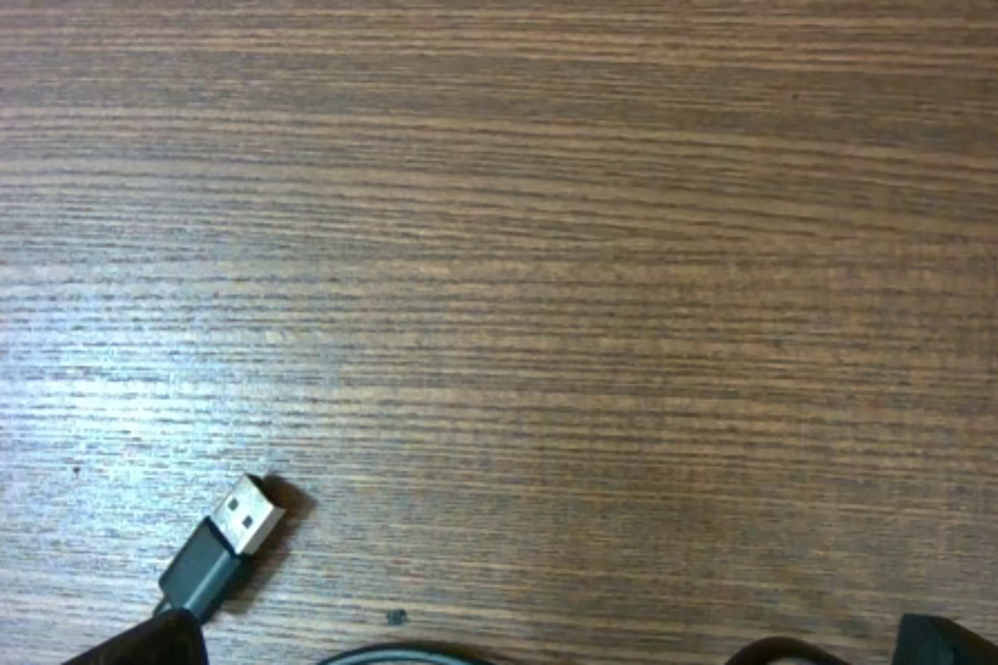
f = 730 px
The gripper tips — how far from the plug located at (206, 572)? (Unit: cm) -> approximately 8.9 centimeters
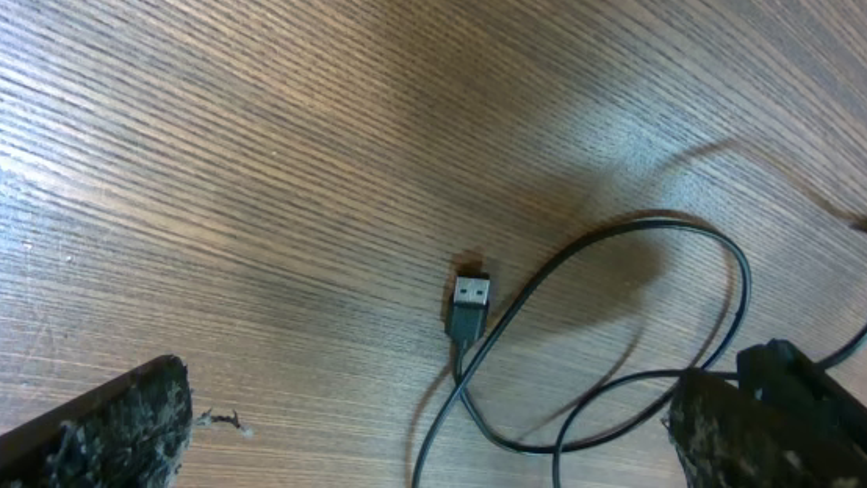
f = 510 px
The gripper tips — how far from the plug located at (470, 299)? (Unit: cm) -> approximately 9.9 centimeters
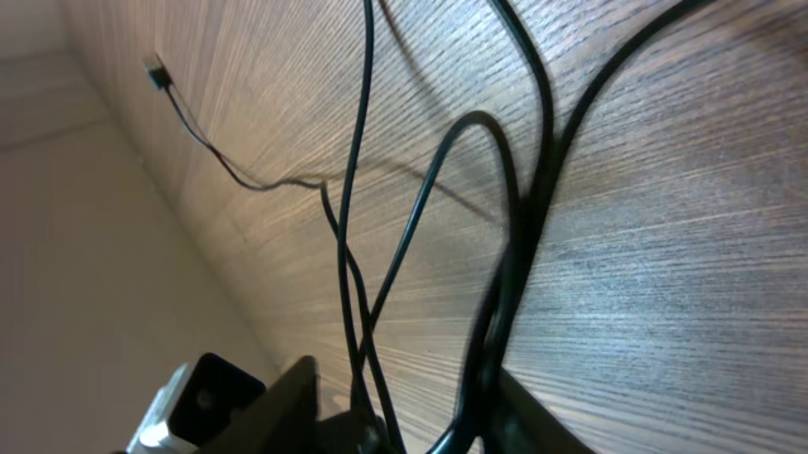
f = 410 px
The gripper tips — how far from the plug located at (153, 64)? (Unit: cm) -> approximately 41.2 centimeters
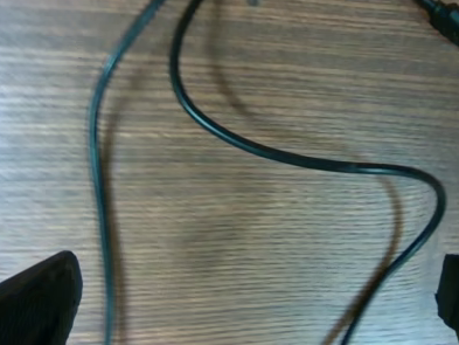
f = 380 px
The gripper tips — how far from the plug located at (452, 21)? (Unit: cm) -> approximately 12.1 centimeters
